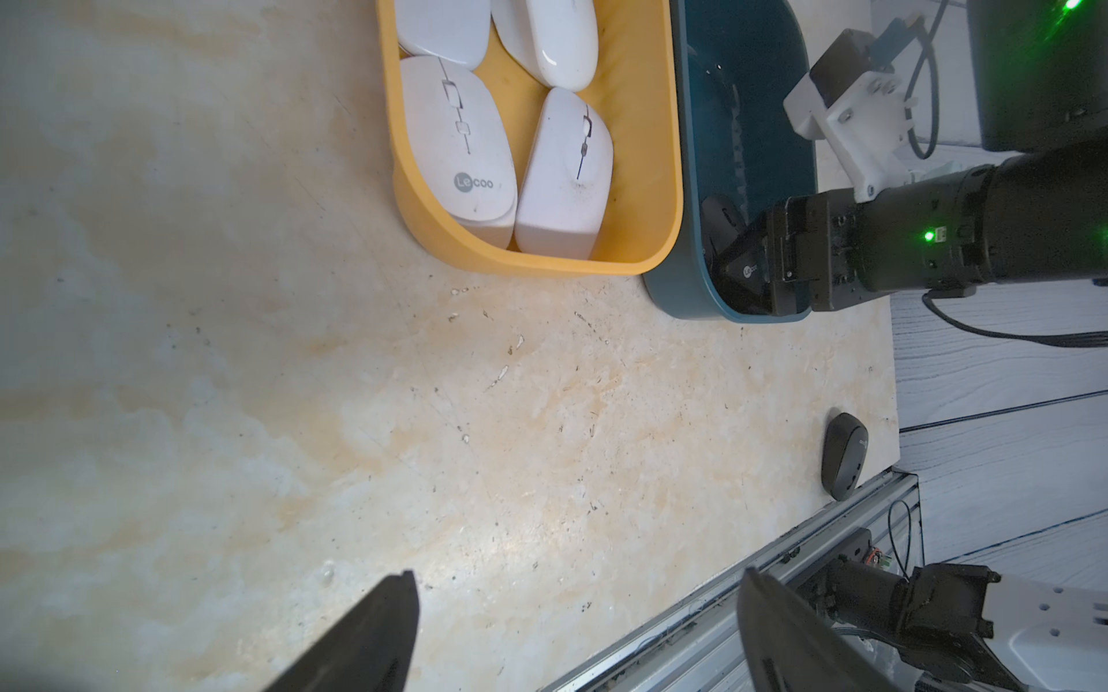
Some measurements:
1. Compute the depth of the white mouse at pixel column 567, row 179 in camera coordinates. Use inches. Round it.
9
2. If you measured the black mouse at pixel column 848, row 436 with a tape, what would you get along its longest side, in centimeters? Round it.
9
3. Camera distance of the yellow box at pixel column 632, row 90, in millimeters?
250
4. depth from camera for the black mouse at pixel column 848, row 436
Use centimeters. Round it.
45
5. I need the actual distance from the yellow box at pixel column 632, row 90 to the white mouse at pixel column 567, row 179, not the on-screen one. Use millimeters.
77
